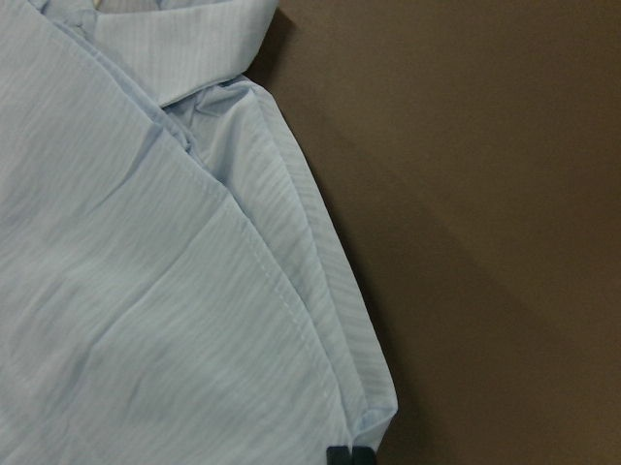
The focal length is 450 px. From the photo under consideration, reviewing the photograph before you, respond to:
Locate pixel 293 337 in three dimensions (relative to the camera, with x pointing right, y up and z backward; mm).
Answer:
(-8, -45, -188)

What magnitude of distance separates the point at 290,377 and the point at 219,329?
42mm

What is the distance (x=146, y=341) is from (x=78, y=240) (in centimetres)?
7.6

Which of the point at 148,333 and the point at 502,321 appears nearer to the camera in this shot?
the point at 502,321

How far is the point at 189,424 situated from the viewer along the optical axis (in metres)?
0.201

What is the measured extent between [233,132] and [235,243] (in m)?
0.056

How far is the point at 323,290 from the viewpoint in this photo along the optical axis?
186 mm

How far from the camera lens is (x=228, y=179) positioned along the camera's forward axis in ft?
0.722

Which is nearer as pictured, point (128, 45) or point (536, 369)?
point (536, 369)

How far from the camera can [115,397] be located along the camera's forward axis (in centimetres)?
22.2

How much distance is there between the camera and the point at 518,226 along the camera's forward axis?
7.64 inches

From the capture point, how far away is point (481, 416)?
7.72 inches

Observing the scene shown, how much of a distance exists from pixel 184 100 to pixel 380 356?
16.3 centimetres

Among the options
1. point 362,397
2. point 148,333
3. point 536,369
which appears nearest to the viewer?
point 362,397

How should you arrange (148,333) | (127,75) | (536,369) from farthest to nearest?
(127,75) → (148,333) → (536,369)

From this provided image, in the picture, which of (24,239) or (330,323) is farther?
(24,239)

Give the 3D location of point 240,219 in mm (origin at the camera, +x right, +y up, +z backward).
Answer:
(-34, 6, -212)

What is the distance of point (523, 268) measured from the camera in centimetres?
19.3

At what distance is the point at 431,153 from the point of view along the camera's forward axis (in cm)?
20.4

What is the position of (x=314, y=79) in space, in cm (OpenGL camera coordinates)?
(0.2, 7.4, -21.9)

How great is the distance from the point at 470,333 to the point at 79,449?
0.204 metres

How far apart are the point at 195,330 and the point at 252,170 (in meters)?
0.081

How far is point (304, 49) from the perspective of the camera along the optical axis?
22.0 cm
